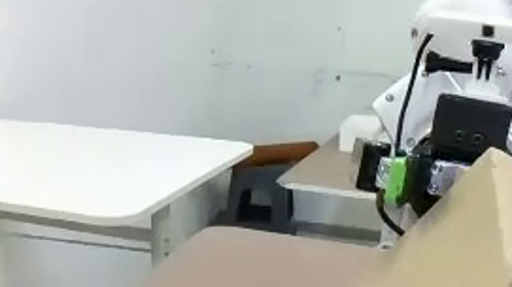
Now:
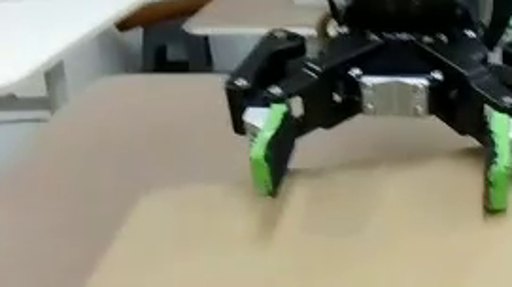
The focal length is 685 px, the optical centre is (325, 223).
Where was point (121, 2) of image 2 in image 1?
[234, 151]
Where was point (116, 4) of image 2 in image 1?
[230, 152]
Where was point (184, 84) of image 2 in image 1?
[287, 244]
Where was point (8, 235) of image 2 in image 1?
out of view
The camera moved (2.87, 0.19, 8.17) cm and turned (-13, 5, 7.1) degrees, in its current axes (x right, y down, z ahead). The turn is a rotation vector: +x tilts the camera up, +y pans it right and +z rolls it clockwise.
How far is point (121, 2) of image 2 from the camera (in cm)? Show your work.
Same point in image 1: (234, 151)
Lens distortion: too large to triangulate
Depth ≈ 114.8 cm
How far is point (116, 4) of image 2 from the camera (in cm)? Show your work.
Same point in image 1: (230, 152)
Lens distortion: too large to triangulate
Depth ≈ 113.1 cm
